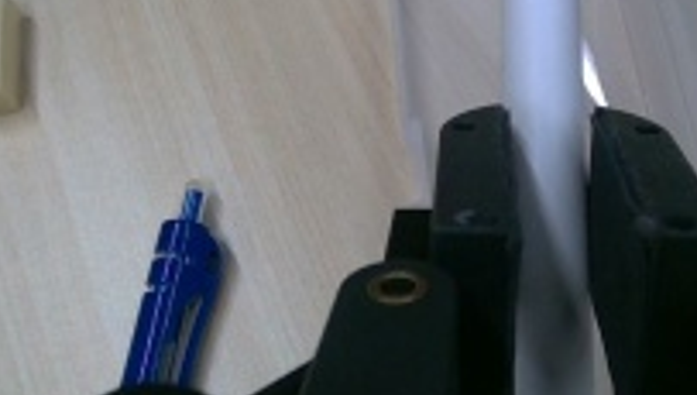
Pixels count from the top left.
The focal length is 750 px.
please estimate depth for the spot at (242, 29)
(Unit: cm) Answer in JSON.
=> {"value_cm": 21.8}
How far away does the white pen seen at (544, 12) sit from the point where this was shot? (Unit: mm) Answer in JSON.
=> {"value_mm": 89}
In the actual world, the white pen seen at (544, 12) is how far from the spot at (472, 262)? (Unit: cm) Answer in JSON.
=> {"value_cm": 3.7}
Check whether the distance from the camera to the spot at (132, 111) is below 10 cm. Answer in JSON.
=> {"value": false}
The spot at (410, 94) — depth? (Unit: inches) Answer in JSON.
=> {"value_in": 8.1}
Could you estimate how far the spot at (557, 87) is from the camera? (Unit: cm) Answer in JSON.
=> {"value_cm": 8.6}
